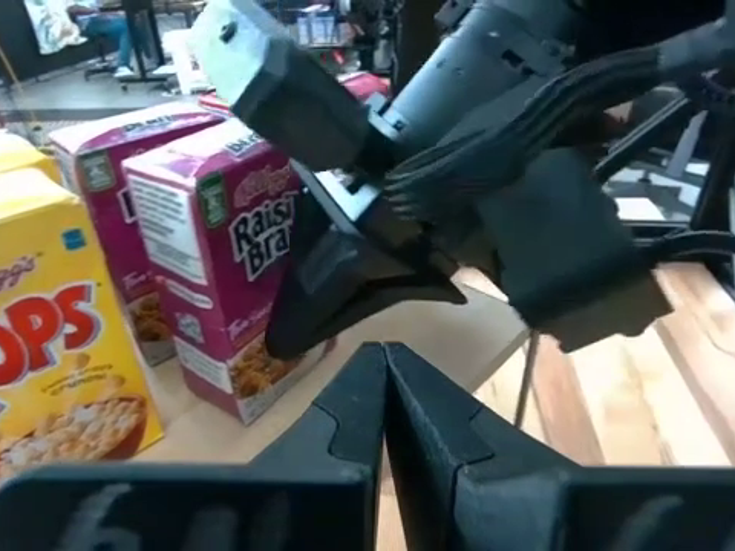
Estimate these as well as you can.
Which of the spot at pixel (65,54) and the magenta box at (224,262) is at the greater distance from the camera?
spot at pixel (65,54)
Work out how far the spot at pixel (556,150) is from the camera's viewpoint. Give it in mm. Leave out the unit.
137
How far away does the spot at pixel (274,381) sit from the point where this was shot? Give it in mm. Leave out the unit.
238
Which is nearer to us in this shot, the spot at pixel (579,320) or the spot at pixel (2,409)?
spot at pixel (579,320)
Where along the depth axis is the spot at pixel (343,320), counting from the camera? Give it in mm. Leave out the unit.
198
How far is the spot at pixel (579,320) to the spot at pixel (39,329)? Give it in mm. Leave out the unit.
176
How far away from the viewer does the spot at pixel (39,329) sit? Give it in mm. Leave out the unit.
168
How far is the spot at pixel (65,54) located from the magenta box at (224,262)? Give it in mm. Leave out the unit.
6190
